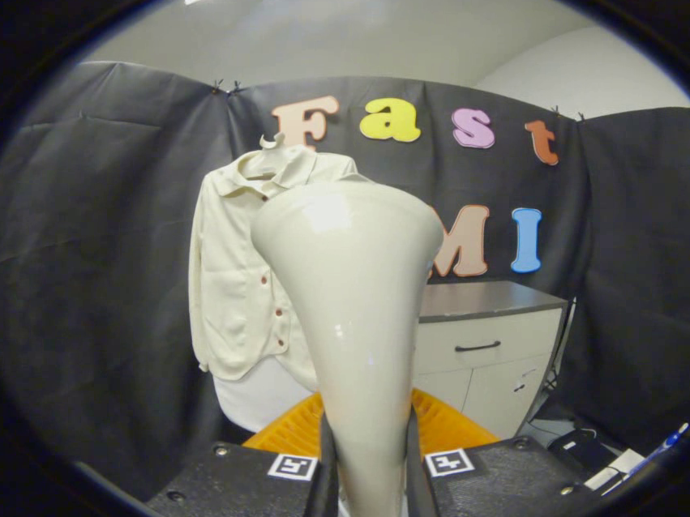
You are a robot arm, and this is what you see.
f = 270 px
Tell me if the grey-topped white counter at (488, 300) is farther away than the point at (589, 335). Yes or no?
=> No
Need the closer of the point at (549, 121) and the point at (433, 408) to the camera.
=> The point at (433, 408)
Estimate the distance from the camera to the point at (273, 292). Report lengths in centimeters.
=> 55.4 cm
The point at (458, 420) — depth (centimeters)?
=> 8.4 cm
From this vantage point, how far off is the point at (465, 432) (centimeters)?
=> 7.4 cm
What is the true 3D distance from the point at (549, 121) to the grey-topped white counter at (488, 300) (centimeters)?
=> 113.8 cm
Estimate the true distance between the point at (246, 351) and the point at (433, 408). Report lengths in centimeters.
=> 55.0 cm
